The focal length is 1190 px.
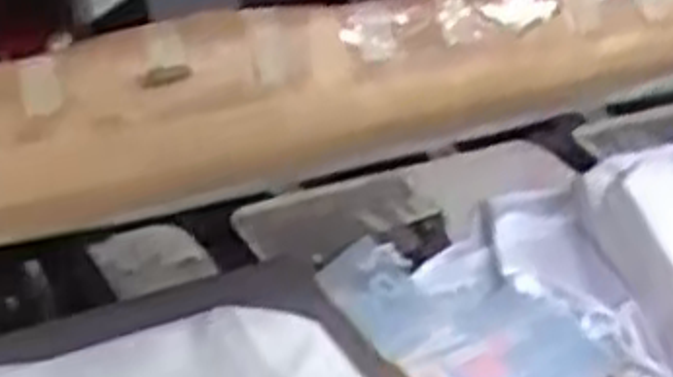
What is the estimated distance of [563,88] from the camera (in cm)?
44.0

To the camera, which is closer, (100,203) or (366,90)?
(100,203)

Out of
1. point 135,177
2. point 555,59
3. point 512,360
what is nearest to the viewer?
point 135,177

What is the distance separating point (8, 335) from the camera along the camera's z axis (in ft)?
2.648

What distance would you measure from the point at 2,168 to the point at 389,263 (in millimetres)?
827

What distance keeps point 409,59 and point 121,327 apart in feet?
1.578

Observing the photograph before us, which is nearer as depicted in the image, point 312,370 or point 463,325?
point 312,370

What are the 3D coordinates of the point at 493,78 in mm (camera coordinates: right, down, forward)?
(54, -38, 418)

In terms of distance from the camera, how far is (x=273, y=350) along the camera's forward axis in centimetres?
82.6

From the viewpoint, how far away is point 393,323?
1.065 meters

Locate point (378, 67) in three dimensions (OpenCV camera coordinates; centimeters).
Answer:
(1.4, -4.0, 39.3)

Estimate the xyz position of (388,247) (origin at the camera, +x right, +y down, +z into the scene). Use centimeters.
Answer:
(4.9, 5.7, 113.7)

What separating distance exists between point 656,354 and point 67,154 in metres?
0.818

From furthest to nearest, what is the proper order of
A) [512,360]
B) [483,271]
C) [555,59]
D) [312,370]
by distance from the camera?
[483,271] → [512,360] → [312,370] → [555,59]

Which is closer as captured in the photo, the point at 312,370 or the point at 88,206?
the point at 88,206

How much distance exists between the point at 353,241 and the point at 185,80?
2.598 ft

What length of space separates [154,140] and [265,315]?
515mm

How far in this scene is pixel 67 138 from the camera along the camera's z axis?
1.106 feet

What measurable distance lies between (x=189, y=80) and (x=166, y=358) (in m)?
0.483

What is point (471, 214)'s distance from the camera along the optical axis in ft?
4.059

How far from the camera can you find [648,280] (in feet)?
3.707

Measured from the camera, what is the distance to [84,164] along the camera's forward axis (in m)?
0.339

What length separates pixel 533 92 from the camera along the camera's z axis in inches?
17.04
